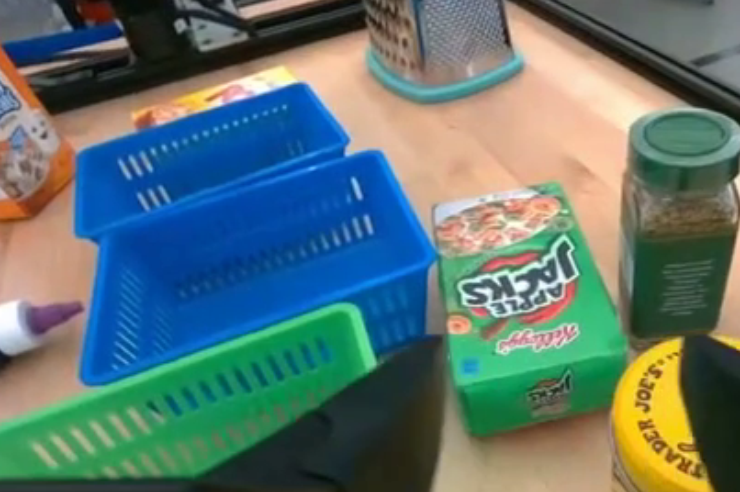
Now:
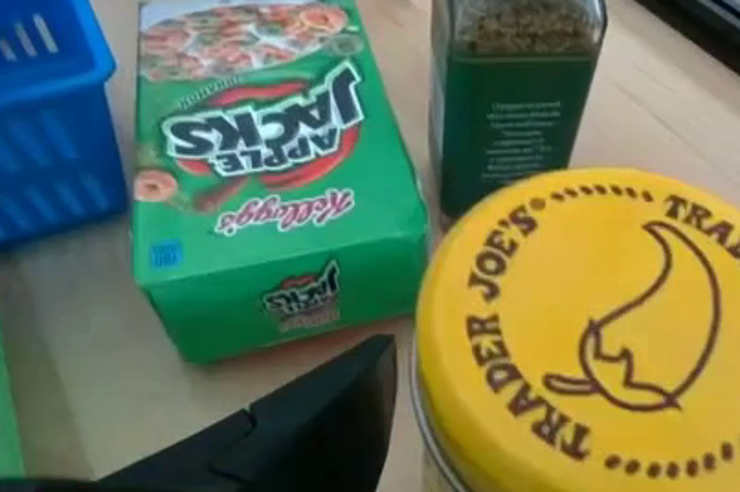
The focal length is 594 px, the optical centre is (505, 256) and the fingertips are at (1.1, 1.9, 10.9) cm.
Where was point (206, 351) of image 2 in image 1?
[485, 428]
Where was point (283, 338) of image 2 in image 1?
[534, 421]
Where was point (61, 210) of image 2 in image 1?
[392, 337]
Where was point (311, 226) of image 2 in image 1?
[553, 348]
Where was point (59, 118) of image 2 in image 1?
[404, 285]
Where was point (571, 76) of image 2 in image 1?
[719, 244]
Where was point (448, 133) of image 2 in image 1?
[636, 286]
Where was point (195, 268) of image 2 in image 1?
[487, 375]
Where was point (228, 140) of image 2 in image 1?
[496, 293]
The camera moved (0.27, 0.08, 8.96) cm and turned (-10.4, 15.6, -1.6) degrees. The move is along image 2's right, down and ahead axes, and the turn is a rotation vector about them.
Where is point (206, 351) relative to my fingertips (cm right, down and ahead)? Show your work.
In image 1: (485, 428)
Lens distortion: small
Corrected for the turn = (485, 428) rotated by (10.4, -15.6, 1.6) degrees = (317, 318)
Disparity in x = 317 - 206 = 111 px
Pixels from centre = 317 - 505 = -188 px
Depth = (focal length · move right - pixels from centre · move ahead) / disparity = (594 · 0.27 - (-188) · 8.96) / 111 = (160.38 - (-1684.48)) / 111 = 1844.86 / 111 = 16.6 cm
Right of the camera = (x - centre x) · depth / focal length = (206 - 505) · 16.6 / 594 = -8.4 cm
Down from the camera = (y - centre y) · depth / focal length = (351 - 256) · 16.6 / 594 = 2.7 cm
Offset = (right, down, depth) - fingertips = (-8.4, 2.7, 16.6) - (1.1, 1.9, 10.9) = (-9.5, 0.8, 5.7) cm
Between the fingers? no
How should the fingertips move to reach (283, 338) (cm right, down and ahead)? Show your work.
In image 1: (534, 421)
Lens distortion: small
Corrected for the turn = (534, 421) rotated by (10.4, -15.6, 1.6) degrees = (368, 310)
Disparity in x = 368 - 283 = 85 px
Pixels from centre = 368 - 505 = -137 px
Depth = (focal length · move right - pixels from centre · move ahead) / disparity = (594 · 0.27 - (-137) · 8.96) / 85 = (160.38 - (-1227.52)) / 85 = 1387.9 / 85 = 16.3 cm
Right of the camera = (x - centre x) · depth / focal length = (283 - 505) · 16.3 / 594 = -6.1 cm
Down from the camera = (y - centre y) · depth / focal length = (338 - 256) · 16.3 / 594 = 2.3 cm
Offset = (right, down, depth) - fingertips = (-6.1, 2.3, 16.3) - (1.1, 1.9, 10.9) = (-7.2, 0.4, 5.4) cm
Between the fingers? no
